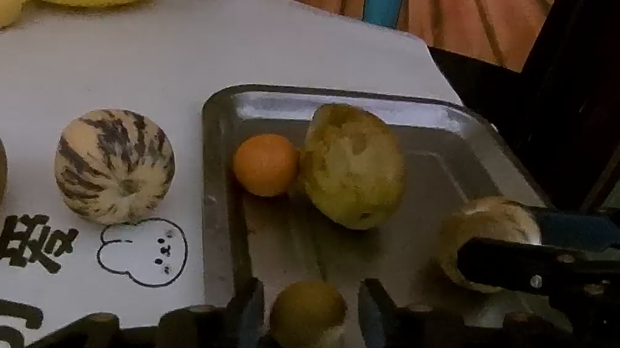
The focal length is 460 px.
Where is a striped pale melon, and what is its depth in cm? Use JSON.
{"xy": [487, 229], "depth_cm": 19.0}
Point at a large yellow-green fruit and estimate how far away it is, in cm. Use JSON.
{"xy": [354, 175], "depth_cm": 20.5}
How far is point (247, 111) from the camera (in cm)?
29.3
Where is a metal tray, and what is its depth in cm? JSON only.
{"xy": [437, 114], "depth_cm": 33.3}
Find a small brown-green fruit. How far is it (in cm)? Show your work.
Location: (308, 316)
Endpoints: (276, 296), (337, 337)
Apparent size = √((337 - 276)² + (337 - 296)²) = 73 px
Physical size ≈ 2.6 cm
Depth = focal length × physical size / apparent size = 460 × 2.6 / 73 = 16.4 cm
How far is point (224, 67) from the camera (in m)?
0.34
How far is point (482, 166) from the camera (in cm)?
30.4
